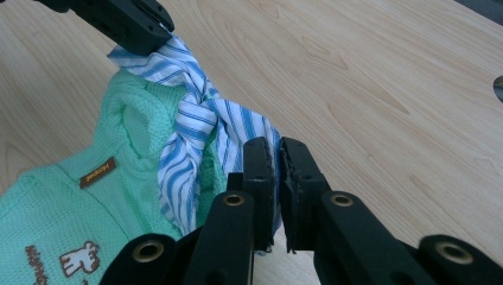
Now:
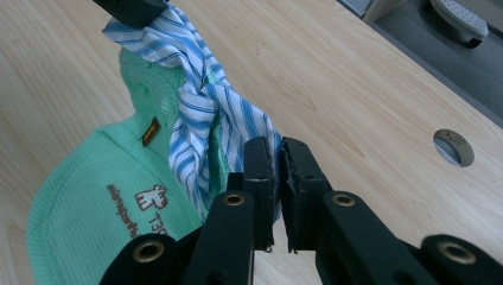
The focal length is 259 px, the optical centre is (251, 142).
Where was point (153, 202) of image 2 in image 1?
hidden
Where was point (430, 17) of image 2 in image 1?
out of view
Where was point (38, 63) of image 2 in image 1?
[58, 51]
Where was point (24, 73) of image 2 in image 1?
[45, 62]
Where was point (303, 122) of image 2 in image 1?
[334, 83]
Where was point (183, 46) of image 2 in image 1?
moved
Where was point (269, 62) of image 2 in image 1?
[291, 24]
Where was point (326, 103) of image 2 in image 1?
[359, 60]
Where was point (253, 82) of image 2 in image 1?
[275, 46]
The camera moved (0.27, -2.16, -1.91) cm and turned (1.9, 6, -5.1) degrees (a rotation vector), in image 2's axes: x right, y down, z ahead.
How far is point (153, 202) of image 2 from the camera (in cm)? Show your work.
Same point in image 1: hidden, so can't triangulate
Depth ≈ 21.1 cm
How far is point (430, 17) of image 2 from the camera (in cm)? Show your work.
Same point in image 1: out of view, so can't triangulate
Depth ≈ 141.7 cm
